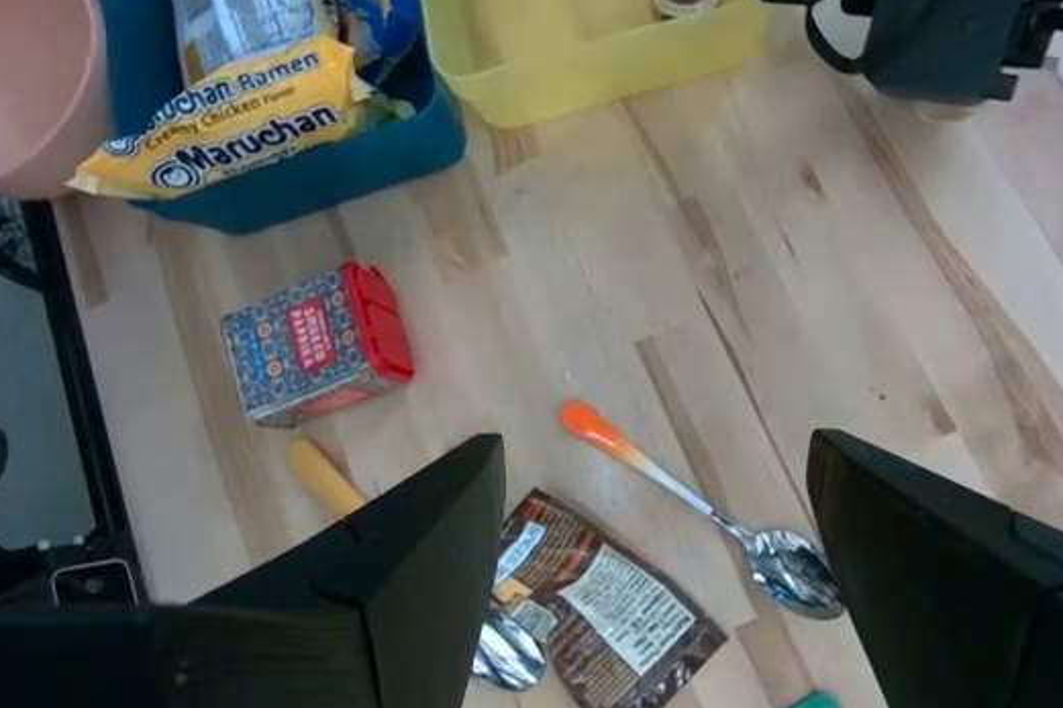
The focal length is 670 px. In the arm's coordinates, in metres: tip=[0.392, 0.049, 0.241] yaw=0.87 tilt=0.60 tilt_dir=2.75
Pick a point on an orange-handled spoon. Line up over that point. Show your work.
Orange-handled spoon: pixel (694, 509)
Spot straight below the gripper: (727, 483)
Gap right in the image ≈ -0.017 m
Gap up in the image ≈ -0.013 m
Image right, in the arm's axes = (cos(yaw), sin(yaw)) = (cos(0.87), sin(0.87)) = (0.645, 0.764)
Image up, in the arm's axes = (-sin(yaw), cos(yaw)) = (-0.764, 0.645)
Move = gap right × image right + gap up × image up = -0.017 × (0.645, 0.764) + (-0.013) × (-0.764, 0.645) = (-0.001, -0.021) m
New position = tip + move = (0.392, 0.049) + (-0.001, -0.021) = (0.391, 0.028) m
Distance to move = √((-0.001)² + (-0.021)²) = 0.021 m
Lined up before the move (within 0.02 m)? 0.021 ≥ 0.02, so no
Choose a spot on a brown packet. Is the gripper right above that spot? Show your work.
Brown packet: pixel (609, 607)
Spot straight below the gripper: (727, 483)
Gap right in the image ≈ -0.061 m
Gap up in the image ≈ -0.062 m
Image right, in the arm's axes = (cos(yaw), sin(yaw)) = (cos(0.87), sin(0.87)) = (0.645, 0.764)
Image up, in the arm's axes = (-sin(yaw), cos(yaw)) = (-0.764, 0.645)
Move = gap right × image right + gap up × image up = -0.061 × (0.645, 0.764) + (-0.062) × (-0.764, 0.645) = (0.008, -0.087) m
New position = tip + move = (0.392, 0.049) + (0.008, -0.087) = (0.400, -0.038) m
Distance to move = √(0.008² + (-0.087)²) = 0.087 m
Lined up (within 0.02 m)? 0.087 ≥ 0.02, so no
